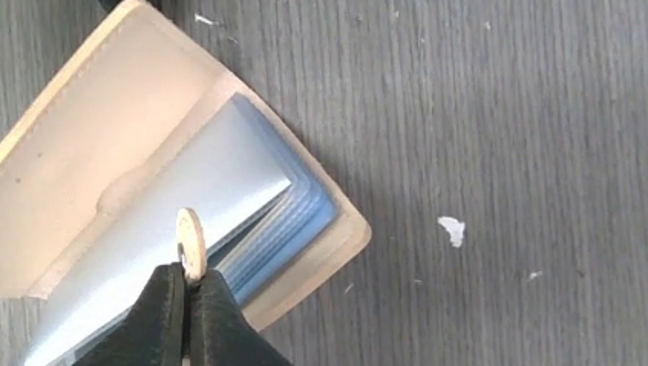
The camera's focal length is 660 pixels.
### Distance of pixel (16, 62) from the lens? (Unit: millimetres) Just the number.
228

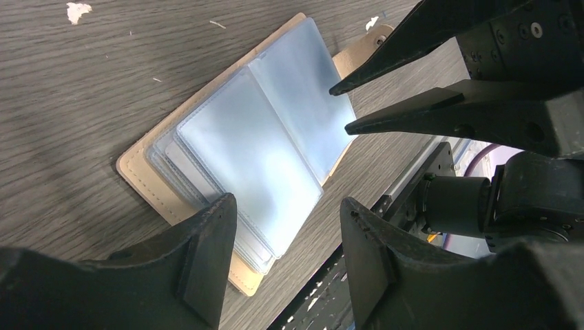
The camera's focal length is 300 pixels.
### Distance of pixel (532, 73) from the lens? (Unit: millimetres) Just the number.
112

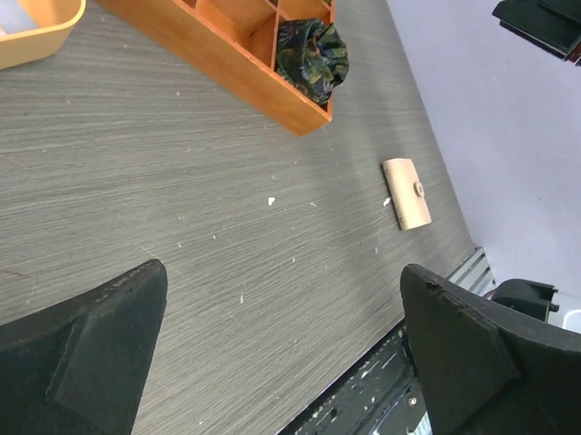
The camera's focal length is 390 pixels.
### Distance of pixel (467, 168) from the lens? (Unit: millimetres) Just the number.
778

